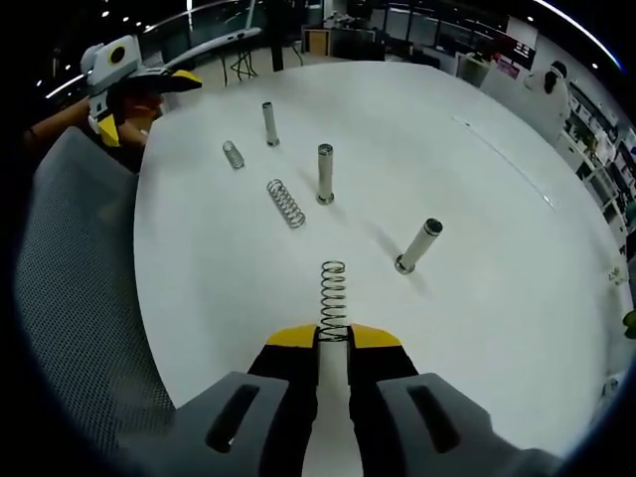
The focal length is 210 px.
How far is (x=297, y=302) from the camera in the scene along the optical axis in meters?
0.15

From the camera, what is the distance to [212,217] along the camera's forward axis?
0.615 feet

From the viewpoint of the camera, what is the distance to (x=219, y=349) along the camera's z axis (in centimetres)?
12.4

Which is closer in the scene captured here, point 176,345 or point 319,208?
point 176,345

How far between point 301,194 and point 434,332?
171 mm

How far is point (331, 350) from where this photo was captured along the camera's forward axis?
0.13m

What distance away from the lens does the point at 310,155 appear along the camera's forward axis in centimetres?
23.7

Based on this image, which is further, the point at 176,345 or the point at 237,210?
the point at 237,210

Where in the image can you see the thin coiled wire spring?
(334, 294)

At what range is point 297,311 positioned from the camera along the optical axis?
0.470 ft

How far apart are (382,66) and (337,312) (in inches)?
31.73

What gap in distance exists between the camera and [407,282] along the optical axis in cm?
15.5

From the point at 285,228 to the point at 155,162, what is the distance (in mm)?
281

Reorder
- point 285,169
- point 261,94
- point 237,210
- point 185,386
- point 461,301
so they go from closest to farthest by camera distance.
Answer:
point 185,386, point 461,301, point 237,210, point 285,169, point 261,94

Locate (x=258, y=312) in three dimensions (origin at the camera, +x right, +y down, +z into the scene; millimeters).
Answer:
(-49, 56, 142)

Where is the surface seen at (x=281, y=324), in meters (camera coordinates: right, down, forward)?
(-0.031, 0.063, 0.138)

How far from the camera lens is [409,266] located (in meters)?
0.15

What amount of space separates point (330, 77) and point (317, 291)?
0.53 m
